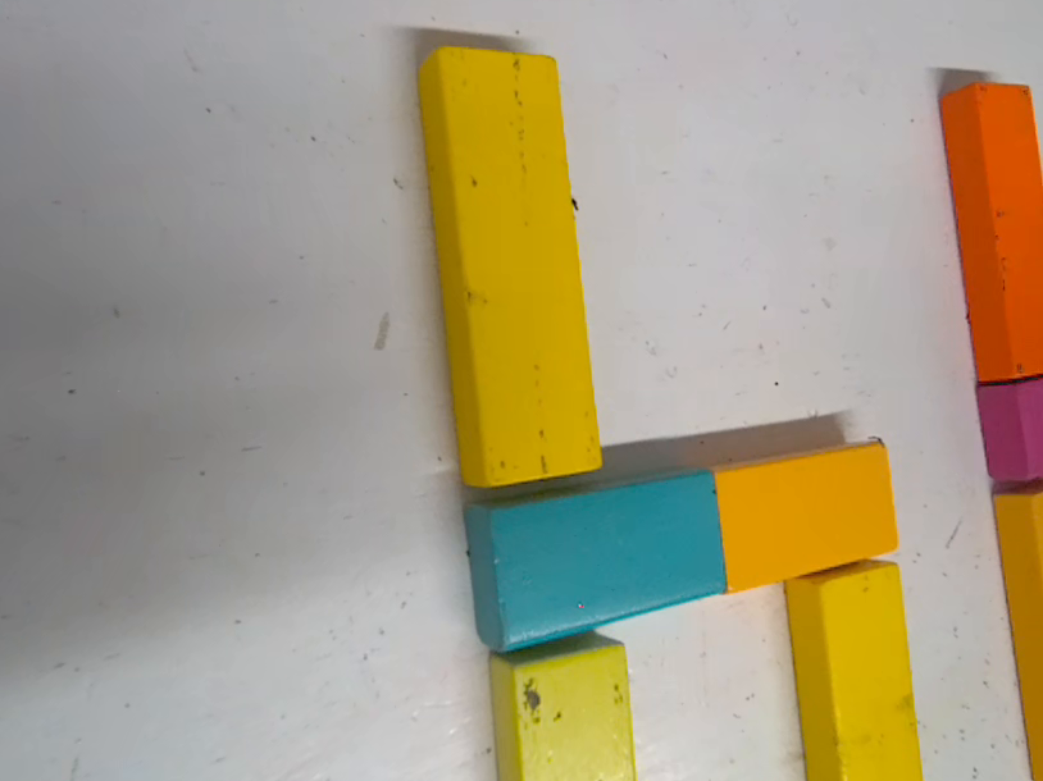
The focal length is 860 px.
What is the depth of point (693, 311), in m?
0.230
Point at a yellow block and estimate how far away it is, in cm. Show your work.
Pixel: (505, 215)
Edges: (486, 52), (533, 479)
Apparent size = sqrt((533 - 486)^2 + (479 - 52)^2) = 430 px
Physical size ≈ 8.9 cm
Distance = focal length * physical size / apparent size = 860 * 8.9 / 430 = 17.8 cm
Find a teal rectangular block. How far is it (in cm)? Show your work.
Pixel: (582, 557)
Edges: (471, 580), (722, 542)
Apparent size = sqrt((722 - 471)^2 + (580 - 542)^2) = 254 px
Physical size ≈ 6.1 cm
Distance = focal length * physical size / apparent size = 860 * 6.1 / 254 = 20.7 cm
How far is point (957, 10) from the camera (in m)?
0.291
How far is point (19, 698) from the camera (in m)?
0.154
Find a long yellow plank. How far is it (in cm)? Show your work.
Pixel: (846, 604)
Edges: (803, 750), (918, 737)
Apparent size = sqrt((918 - 803)^2 + (750 - 737)^2) = 116 px
Physical size ≈ 3.2 cm
Distance = focal length * physical size / apparent size = 860 * 3.2 / 116 = 23.7 cm
